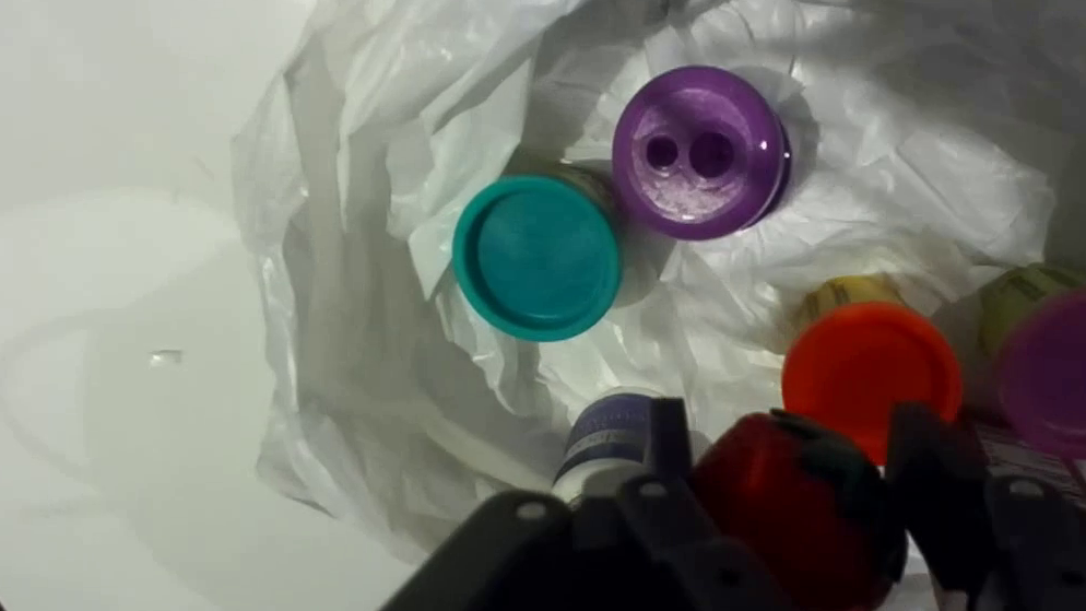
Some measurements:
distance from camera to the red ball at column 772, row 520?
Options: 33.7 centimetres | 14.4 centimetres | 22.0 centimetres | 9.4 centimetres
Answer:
14.4 centimetres
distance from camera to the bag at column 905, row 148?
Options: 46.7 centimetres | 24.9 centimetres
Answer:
24.9 centimetres
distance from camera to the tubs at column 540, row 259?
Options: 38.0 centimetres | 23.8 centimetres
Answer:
23.8 centimetres
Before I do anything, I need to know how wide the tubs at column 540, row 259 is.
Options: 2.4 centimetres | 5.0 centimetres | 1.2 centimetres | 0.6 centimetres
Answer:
5.0 centimetres
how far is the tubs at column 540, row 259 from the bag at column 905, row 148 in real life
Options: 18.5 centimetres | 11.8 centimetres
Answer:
11.8 centimetres
